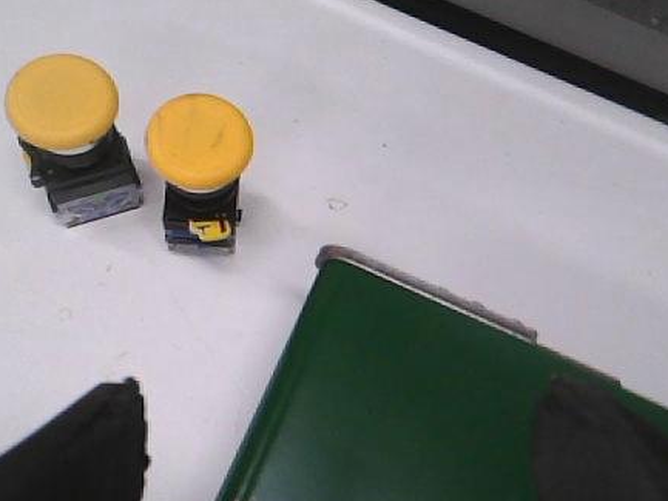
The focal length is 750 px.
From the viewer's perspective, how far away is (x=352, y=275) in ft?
0.862

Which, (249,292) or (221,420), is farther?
(249,292)

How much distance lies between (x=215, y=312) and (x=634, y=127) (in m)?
0.230

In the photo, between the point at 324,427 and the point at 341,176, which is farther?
the point at 341,176

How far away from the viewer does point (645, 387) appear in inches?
13.09

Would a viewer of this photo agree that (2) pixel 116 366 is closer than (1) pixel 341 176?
Yes

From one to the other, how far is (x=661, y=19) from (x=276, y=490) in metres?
0.255

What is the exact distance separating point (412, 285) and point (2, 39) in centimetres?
23.4

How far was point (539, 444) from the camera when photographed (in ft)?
0.385

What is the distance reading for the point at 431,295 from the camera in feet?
0.864

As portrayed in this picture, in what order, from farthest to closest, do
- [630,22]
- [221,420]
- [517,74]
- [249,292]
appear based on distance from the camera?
[517,74] → [630,22] → [249,292] → [221,420]

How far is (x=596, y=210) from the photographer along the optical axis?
36.3 centimetres

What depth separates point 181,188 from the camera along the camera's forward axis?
26.9cm

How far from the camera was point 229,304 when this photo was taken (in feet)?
1.062

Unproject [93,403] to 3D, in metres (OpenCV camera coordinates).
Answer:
(-0.034, 0.022, 0.108)

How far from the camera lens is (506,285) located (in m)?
0.342

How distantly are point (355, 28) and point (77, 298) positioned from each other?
19.1 centimetres

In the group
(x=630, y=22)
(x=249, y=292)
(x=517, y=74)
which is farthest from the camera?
(x=517, y=74)

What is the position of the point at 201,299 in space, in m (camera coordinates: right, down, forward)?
(-0.057, 0.021, 0.323)

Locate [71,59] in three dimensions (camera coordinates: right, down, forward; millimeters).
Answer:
(-94, -69, 275)

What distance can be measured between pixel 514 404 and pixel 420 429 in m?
0.034

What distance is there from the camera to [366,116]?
0.367 meters

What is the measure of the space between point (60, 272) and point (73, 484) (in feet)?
0.792
